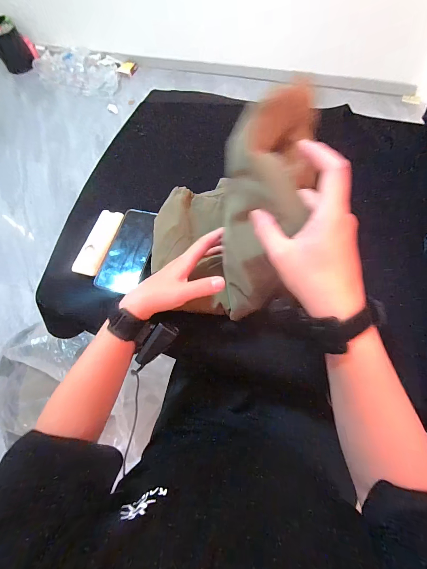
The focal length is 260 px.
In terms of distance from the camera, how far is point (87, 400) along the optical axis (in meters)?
0.34

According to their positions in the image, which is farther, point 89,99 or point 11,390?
point 89,99

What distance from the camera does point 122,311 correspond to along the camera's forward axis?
0.33 metres

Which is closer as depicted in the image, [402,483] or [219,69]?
[402,483]

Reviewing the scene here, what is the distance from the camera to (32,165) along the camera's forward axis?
162.7 centimetres

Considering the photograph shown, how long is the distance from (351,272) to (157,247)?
1.010ft

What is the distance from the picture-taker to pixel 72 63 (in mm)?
1916

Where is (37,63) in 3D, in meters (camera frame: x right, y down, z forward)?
(-1.376, -1.726, 2.015)

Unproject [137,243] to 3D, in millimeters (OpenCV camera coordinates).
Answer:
(-138, -74, 468)

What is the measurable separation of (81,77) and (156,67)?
57.4cm

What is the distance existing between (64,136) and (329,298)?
2.15 m

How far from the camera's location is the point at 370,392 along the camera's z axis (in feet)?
0.77

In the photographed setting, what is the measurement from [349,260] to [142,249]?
343 mm

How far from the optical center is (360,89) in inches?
68.38

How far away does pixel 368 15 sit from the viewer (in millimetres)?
1622

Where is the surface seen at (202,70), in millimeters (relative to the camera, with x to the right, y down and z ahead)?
(-90, -1723, 2079)

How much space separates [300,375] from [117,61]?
254.8 cm

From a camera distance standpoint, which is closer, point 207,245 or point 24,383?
point 207,245

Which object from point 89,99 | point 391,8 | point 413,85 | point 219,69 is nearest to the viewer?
point 391,8

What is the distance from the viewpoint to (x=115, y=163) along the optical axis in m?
0.58

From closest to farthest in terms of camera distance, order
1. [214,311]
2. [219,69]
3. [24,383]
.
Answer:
[214,311] < [24,383] < [219,69]

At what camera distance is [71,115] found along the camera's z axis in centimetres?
185.2

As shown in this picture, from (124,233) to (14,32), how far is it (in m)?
2.55
